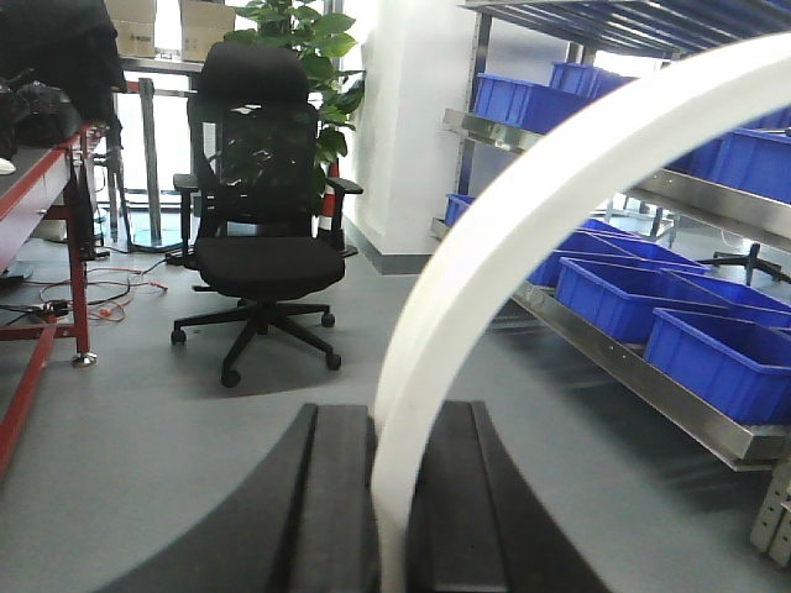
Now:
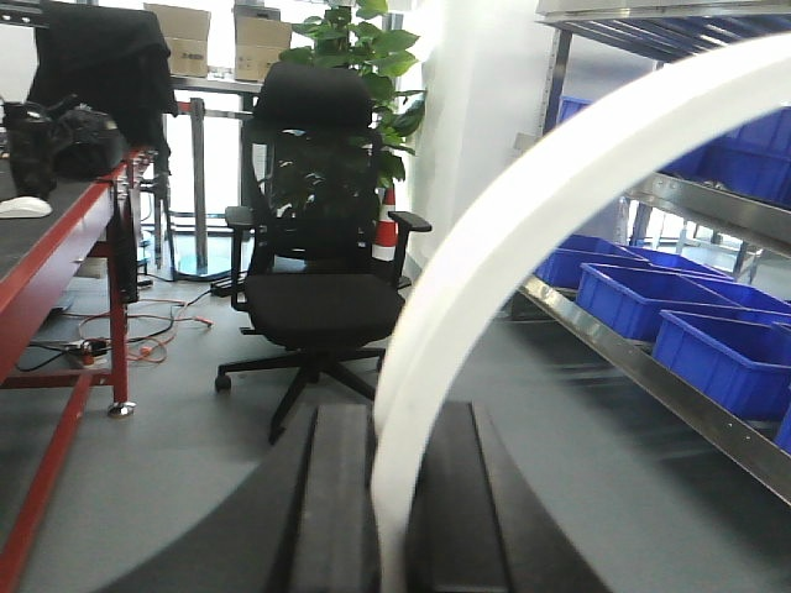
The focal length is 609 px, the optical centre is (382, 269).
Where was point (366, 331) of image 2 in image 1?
[305, 282]
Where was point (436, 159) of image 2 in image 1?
[376, 135]
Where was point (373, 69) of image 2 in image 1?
[315, 51]
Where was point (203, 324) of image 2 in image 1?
[159, 288]
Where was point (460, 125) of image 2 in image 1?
[394, 101]
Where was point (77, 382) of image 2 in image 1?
[41, 334]
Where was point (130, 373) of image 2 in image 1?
[91, 329]
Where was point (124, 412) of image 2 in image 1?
[86, 361]
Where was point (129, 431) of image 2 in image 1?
[91, 378]
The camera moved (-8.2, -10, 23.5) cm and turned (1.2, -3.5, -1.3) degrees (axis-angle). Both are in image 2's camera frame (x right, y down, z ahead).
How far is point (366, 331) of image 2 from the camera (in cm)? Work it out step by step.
In image 1: (305, 282)
Lens distortion: small
With the camera's turn undone = (305, 282) rotated by (-1.2, 3.5, 1.3) degrees = (342, 293)
Shift in y = 293 - 331 = -38 px
Pixels from centre = 293 - 269 = 24 px
Depth = (focal length · move down - pixels from centre · move ahead) / shift = (609 · (-10) - 24 · 23.5) / (-38) = (-6090 - 564) / (-38) = -6654 / (-38) = 175.1 cm
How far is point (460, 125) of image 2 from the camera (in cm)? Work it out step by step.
In image 1: (394, 101)
Lens distortion: small
With the camera's turn undone = (394, 101) rotated by (-1.2, 3.5, 1.3) degrees = (435, 115)
Shift in x = 435 - 460 = -25 px
Pixels from centre = 435 - 382 = 53 px
Depth = (focal length · move right - pixels from centre · move ahead) / shift = (609 · (-8.2) - 53 · 23.5) / (-25) = (-4993.8 - 1245.5) / (-25) = -6239.3 / (-25) = 249.6 cm
